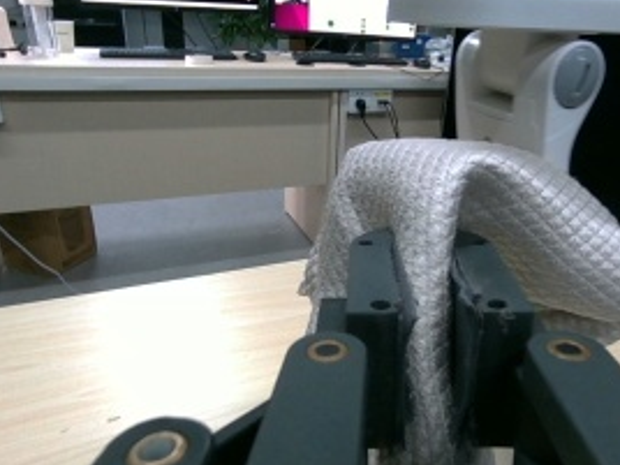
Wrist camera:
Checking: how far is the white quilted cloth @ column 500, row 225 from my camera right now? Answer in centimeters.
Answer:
Close to 10.4 centimeters.
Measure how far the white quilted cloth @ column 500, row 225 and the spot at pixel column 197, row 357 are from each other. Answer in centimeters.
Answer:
Roughly 41.1 centimeters.
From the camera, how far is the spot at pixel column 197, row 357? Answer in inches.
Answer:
The depth is 18.6 inches.
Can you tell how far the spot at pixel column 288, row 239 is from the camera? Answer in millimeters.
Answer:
Its depth is about 2260 millimeters.
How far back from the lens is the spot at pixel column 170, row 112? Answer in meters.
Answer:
1.641 meters or so.
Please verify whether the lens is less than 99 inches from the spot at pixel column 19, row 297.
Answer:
Yes
